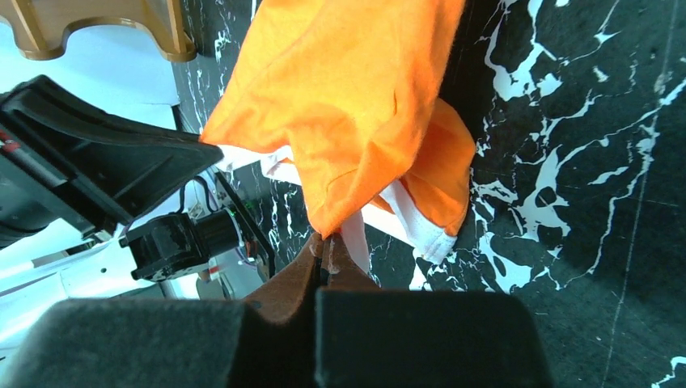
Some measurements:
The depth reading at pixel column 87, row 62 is 54.5 cm.
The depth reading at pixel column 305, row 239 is 35.1 cm.
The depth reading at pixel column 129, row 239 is 44.8 cm.
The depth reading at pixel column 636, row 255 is 11.4 cm.
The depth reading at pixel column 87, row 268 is 43.0 cm.
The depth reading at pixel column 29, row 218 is 22.8 cm.
